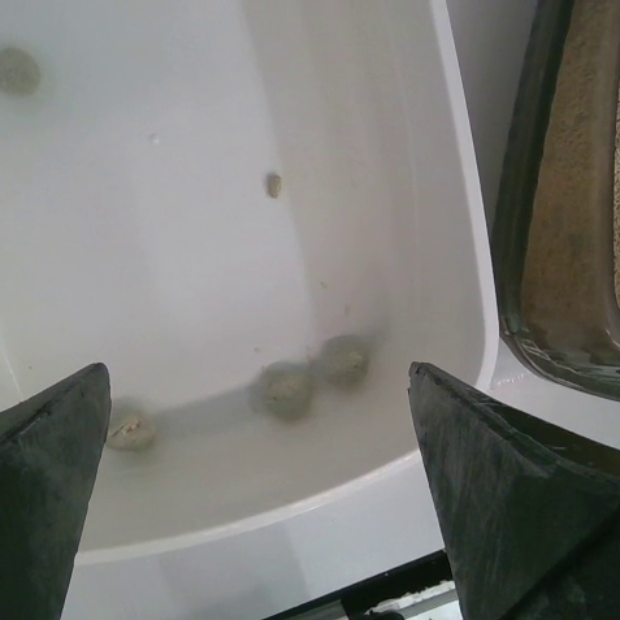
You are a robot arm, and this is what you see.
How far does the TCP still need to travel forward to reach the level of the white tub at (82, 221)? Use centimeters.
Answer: roughly 18.2 centimeters
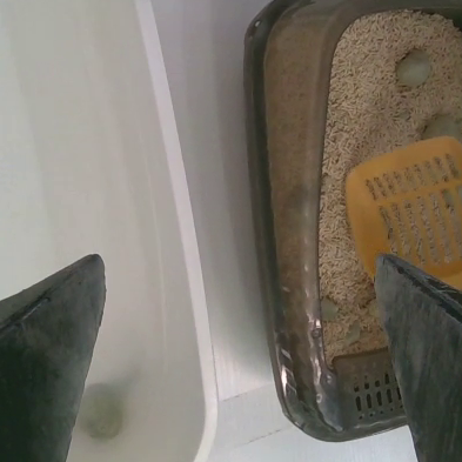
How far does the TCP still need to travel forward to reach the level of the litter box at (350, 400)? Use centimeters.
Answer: roughly 3.0 centimeters
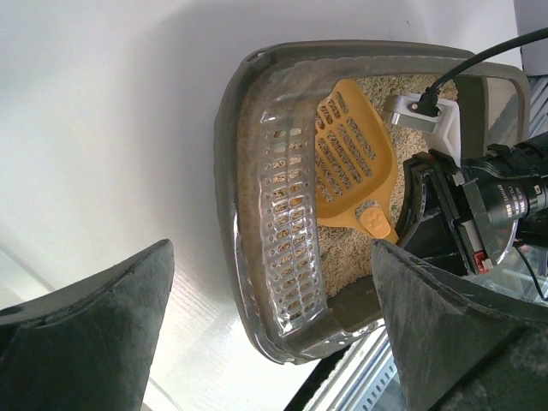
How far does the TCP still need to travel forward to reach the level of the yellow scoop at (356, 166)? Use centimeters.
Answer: roughly 12.4 centimeters
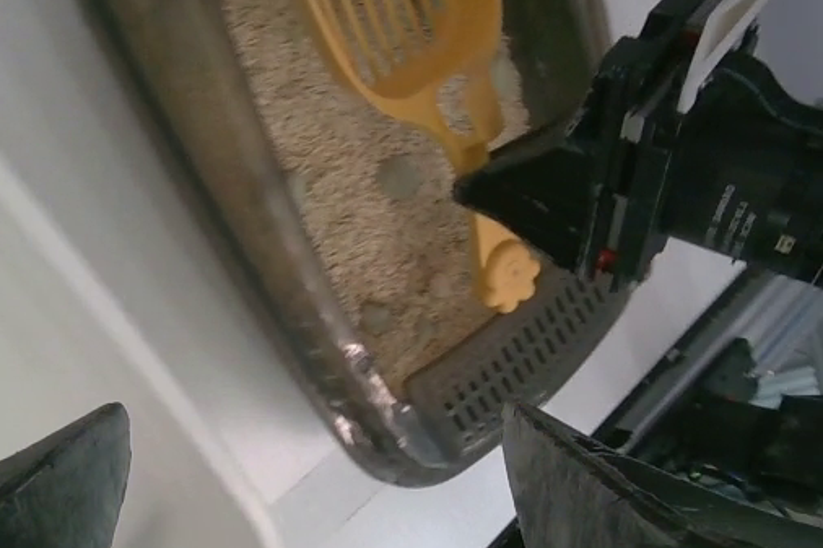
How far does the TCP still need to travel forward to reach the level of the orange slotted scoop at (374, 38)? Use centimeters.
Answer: roughly 22.1 centimeters
